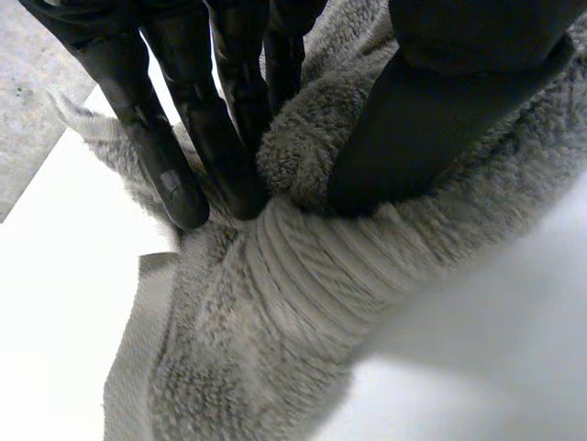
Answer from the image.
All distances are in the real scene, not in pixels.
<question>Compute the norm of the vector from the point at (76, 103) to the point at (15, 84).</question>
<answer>Roughly 0.084 m in a straight line.</answer>
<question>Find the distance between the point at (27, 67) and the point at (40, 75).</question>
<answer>They're about 0.019 m apart.</answer>
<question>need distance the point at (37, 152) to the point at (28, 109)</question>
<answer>The distance is about 0.065 m.</answer>
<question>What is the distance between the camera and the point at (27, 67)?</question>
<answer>Depth: 0.549 m.</answer>
